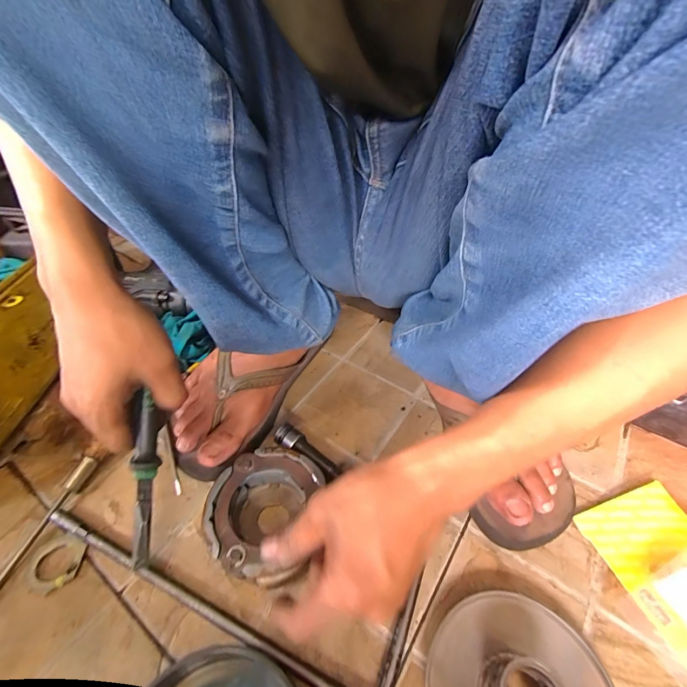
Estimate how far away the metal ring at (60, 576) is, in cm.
29.8
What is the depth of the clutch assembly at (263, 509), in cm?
30.8
